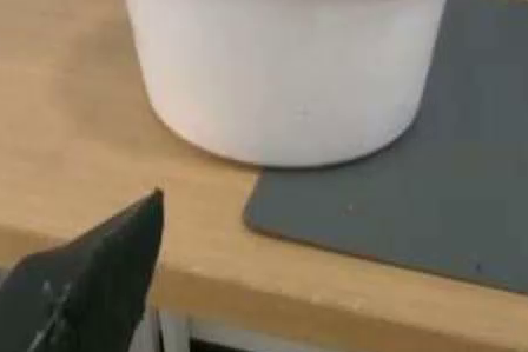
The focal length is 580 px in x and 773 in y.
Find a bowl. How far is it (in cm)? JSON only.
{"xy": [291, 38], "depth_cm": 30.2}
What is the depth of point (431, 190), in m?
0.343
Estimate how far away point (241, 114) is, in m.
0.333
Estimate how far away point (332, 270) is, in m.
0.296
